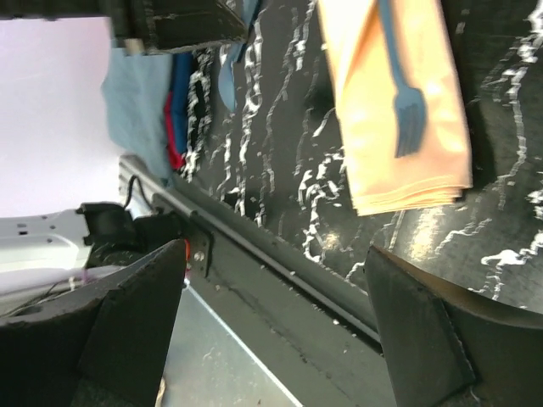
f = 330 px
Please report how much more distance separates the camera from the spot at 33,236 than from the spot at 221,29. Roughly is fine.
12 cm
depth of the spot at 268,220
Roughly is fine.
38 cm
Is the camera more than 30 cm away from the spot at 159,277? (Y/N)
N
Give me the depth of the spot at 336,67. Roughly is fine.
26 cm
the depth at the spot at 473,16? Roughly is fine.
21 cm
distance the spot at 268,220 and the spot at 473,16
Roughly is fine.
26 cm
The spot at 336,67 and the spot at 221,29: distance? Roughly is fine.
9 cm
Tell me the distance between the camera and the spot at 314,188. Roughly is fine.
32 cm
